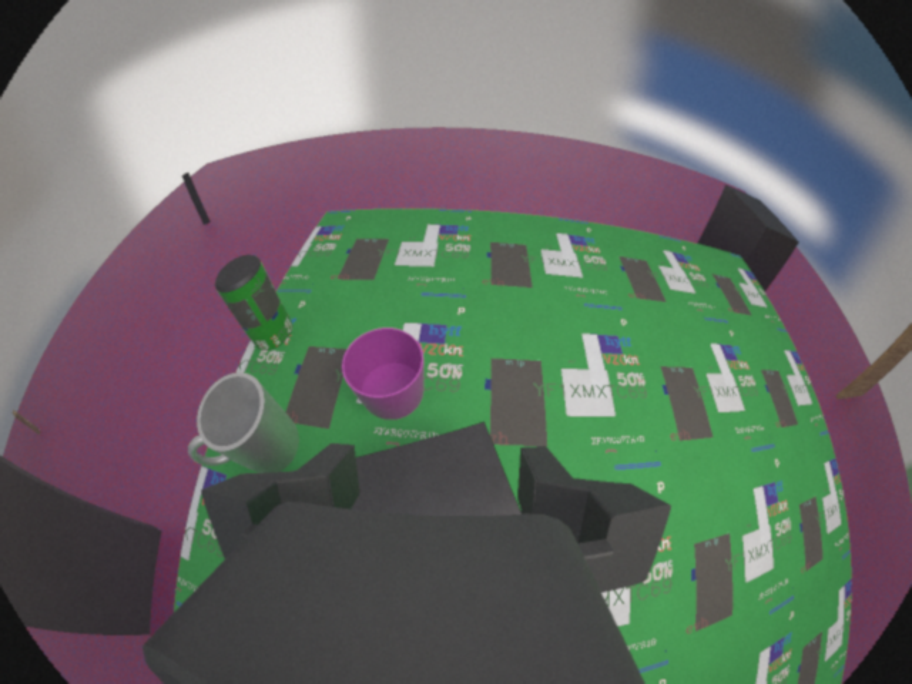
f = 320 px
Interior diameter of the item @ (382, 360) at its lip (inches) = 3
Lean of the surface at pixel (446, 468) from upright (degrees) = 90
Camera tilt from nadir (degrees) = 37
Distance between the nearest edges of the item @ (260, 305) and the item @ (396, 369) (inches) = 5
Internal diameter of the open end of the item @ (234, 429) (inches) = 3
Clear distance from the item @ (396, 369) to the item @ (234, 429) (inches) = 3
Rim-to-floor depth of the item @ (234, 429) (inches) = 3
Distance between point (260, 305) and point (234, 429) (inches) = 6
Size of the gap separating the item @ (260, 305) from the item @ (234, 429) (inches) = 4
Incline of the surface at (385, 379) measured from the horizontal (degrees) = 0
